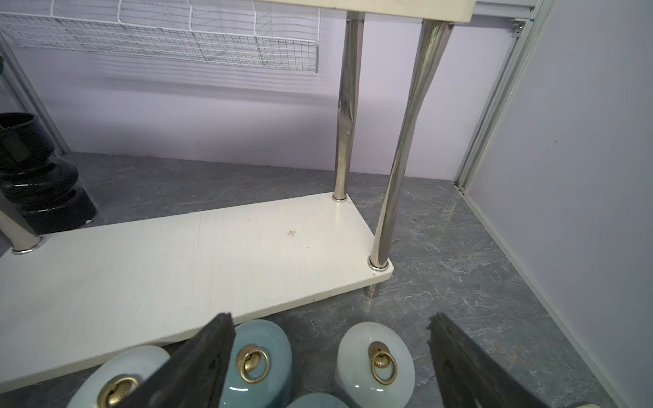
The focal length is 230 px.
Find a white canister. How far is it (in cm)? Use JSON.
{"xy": [375, 369], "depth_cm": 21.0}
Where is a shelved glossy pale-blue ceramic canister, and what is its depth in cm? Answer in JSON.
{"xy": [259, 371], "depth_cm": 20.4}
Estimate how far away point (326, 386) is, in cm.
27.3
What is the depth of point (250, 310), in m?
0.269
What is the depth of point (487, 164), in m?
0.596
